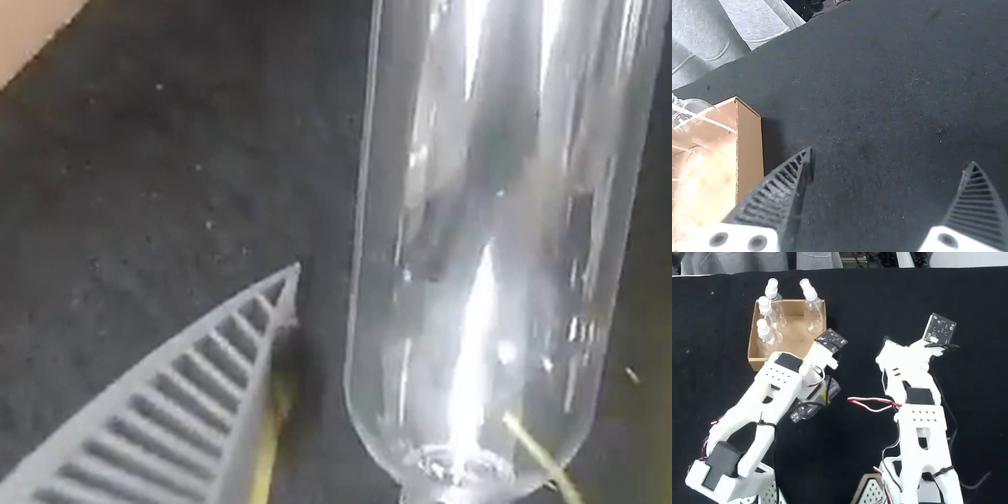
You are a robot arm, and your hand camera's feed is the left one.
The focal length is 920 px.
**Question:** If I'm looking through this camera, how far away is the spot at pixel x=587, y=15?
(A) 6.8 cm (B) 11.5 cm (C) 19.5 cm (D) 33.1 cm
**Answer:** (B)

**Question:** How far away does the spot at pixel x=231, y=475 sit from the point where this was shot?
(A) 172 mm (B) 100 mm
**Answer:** (B)

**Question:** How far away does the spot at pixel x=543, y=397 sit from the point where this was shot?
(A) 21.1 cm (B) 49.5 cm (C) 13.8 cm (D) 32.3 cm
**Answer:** (C)

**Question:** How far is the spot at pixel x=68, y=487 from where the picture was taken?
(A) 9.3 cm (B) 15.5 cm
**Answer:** (A)

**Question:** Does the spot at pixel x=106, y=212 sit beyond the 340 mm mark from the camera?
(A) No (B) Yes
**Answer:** (A)

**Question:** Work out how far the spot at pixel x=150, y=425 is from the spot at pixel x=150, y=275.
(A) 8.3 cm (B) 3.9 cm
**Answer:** (A)

